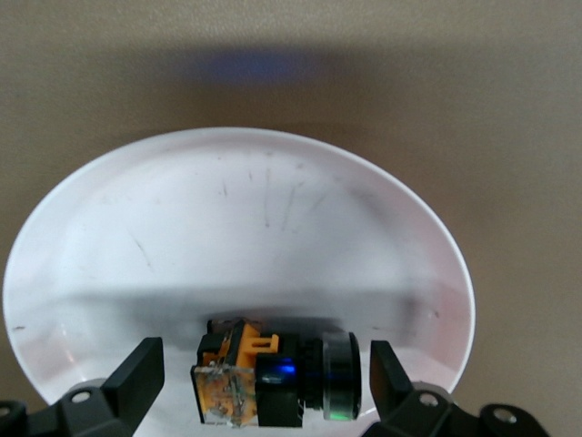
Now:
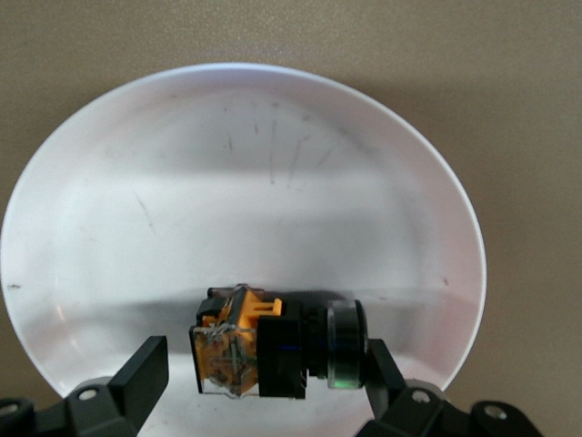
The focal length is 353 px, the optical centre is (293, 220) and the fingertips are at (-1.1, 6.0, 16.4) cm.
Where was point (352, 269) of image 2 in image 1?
[346, 302]
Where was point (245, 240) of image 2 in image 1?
[241, 277]
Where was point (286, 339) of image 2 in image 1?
[283, 373]
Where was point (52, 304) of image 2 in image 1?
[56, 339]
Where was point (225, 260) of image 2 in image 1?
[223, 295]
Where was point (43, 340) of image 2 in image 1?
[48, 373]
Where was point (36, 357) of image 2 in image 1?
[40, 384]
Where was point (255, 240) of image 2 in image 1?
[252, 277]
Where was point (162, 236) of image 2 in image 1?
[160, 274]
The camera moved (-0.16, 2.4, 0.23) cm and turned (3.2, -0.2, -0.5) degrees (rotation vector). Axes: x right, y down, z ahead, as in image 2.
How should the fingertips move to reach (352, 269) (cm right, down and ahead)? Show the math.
In image 1: (346, 302)
Lens distortion: small
With the camera's turn undone = (346, 302) rotated by (-3.2, 0.2, 0.5) degrees = (347, 324)
Disparity in y = 324 - 269 = 55 px
Pixels from centre = 324 - 220 = 104 px
Depth = (focal length * move down - pixels from centre * move ahead) / disparity = (353 * 2.4 - 104 * 0.23) / 55 = (847.2 - 23.92) / 55 = 823.28 / 55 = 15.0 cm
Right of the camera = (x - centre x) * depth / focal length = (352 - 293) * 15.0 / 353 = 2.5 cm
Down from the camera = (y - centre y) * depth / focal length = (269 - 220) * 15.0 / 353 = 2.1 cm
From the fingertips = (right, down, depth) - fingertips = (2.5, 2.1, 15.0) - (-1.1, 6.0, 16.4) = (3.6, -3.9, -1.4) cm
Is that point where the fingertips would close? no
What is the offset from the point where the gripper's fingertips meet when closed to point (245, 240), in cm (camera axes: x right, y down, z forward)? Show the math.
In image 1: (241, 277)
Lens distortion: small
With the camera's turn undone = (241, 277) rotated by (-3.2, 0.2, 0.5) degrees = (241, 297)
Disparity in y = 297 - 240 = 57 px
Pixels from centre = 297 - 220 = 77 px
Depth = (focal length * move down - pixels from centre * move ahead) / disparity = (353 * 2.4 - 77 * 0.23) / 57 = (847.2 - 17.71) / 57 = 829.49 / 57 = 14.6 cm
Right of the camera = (x - centre x) * depth / focal length = (245 - 293) * 14.6 / 353 = -2.0 cm
Down from the camera = (y - centre y) * depth / focal length = (240 - 220) * 14.6 / 353 = 0.8 cm
From the fingertips = (right, down, depth) - fingertips = (-2.0, 0.8, 14.6) - (-1.1, 6.0, 16.4) = (-0.9, -5.2, -1.8) cm
Is that point where the fingertips would close? no
